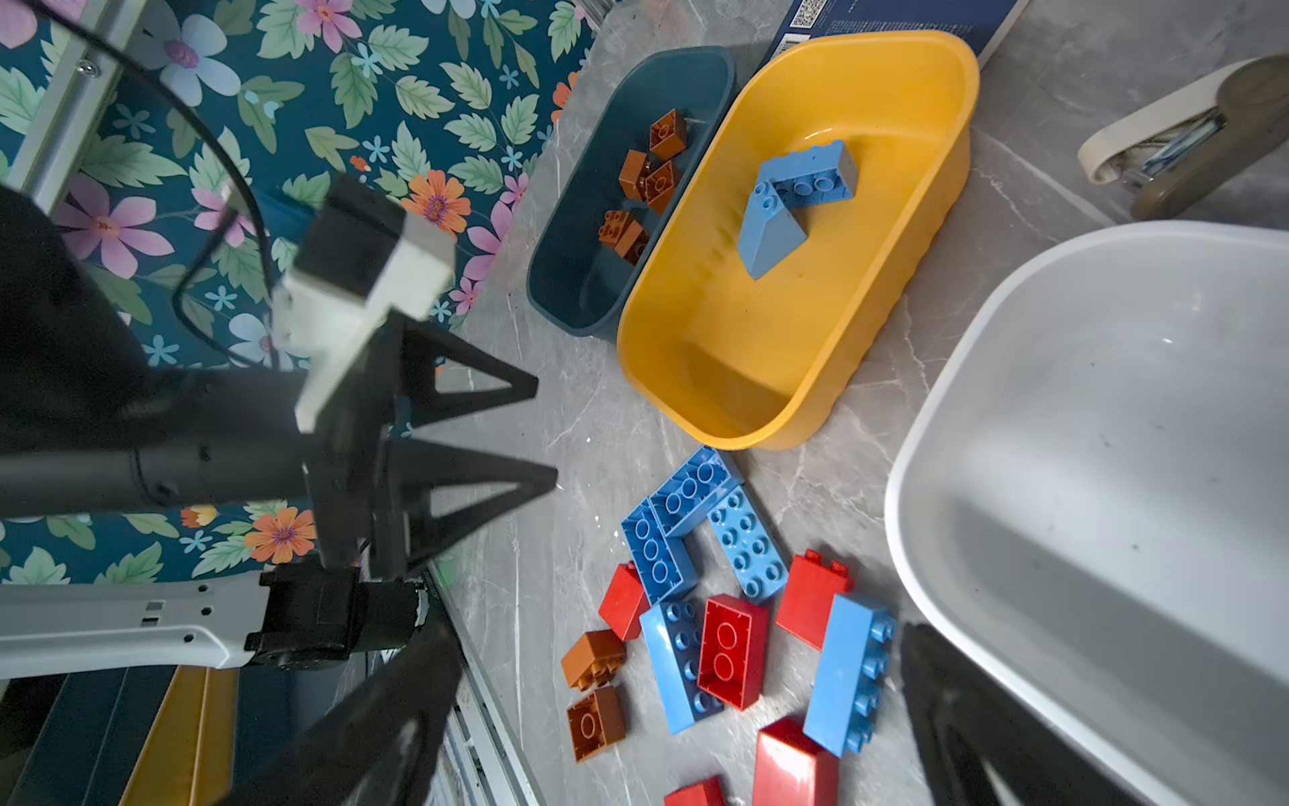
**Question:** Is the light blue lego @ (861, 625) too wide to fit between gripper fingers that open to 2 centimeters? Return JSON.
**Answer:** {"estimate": true}

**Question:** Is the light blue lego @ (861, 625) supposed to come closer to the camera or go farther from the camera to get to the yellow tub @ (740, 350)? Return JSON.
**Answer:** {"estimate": "farther"}

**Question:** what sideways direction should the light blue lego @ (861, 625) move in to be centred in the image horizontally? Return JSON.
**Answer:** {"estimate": "left"}

